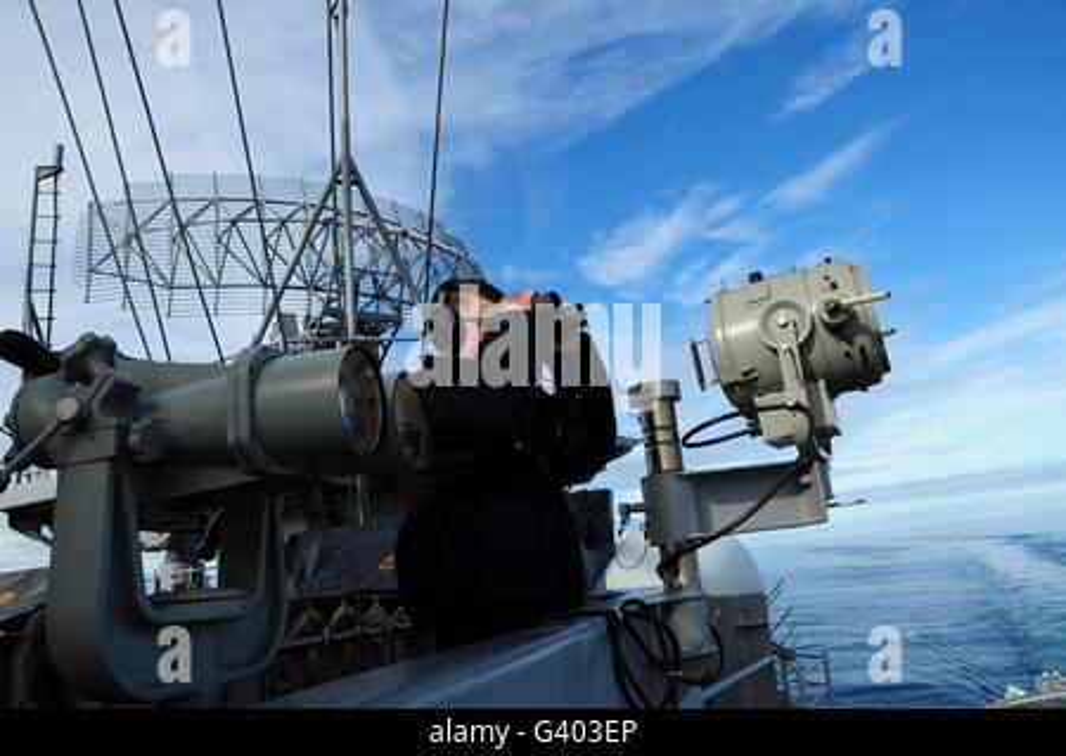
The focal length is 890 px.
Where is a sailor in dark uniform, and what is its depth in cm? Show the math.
Pixel: (501, 484)
Edges: (477, 636), (524, 295)
Apparent size = √((524 − 477)² + (636 − 295)²) = 344 px
Physical size ≈ 90.0 cm
Depth = focal length × physical size / apparent size = 890 × 90.0 / 344 = 232.8 cm
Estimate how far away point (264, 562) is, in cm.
201.0
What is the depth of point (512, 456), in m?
2.355
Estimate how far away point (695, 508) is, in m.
3.177
